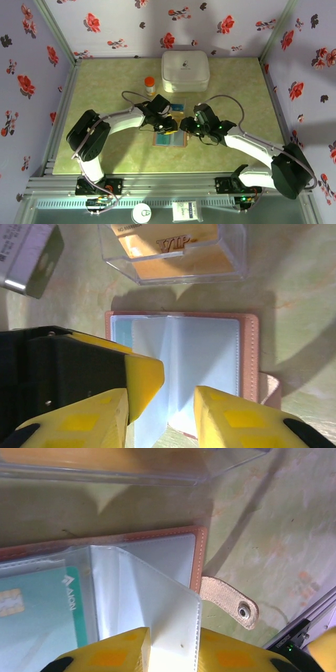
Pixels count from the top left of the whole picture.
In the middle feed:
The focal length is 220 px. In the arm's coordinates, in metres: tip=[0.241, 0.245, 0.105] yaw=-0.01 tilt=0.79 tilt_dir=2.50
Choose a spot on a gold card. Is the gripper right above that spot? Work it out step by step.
Gold card: at (166, 239)
Spot straight below the gripper: (234, 361)
Gap right in the picture ~ -0.038 m
Gap up in the picture ~ 0.089 m
Picture right, in the arm's axes = (cos(yaw), sin(yaw)) = (cos(-0.01), sin(-0.01)) = (1.000, -0.010)
Picture up, in the arm's axes = (-sin(yaw), cos(yaw)) = (0.010, 1.000)
Move = gap right * picture right + gap up * picture up = -0.038 * (1.000, -0.010) + 0.089 * (0.010, 1.000) = (-0.037, 0.089) m
Goal = tip + move = (0.241, 0.245) + (-0.037, 0.089) = (0.204, 0.334) m
Distance to move = sqrt((-0.037)**2 + 0.089**2) = 0.096 m
Lined up (within 0.02 m)? 0.096 >= 0.02, so no
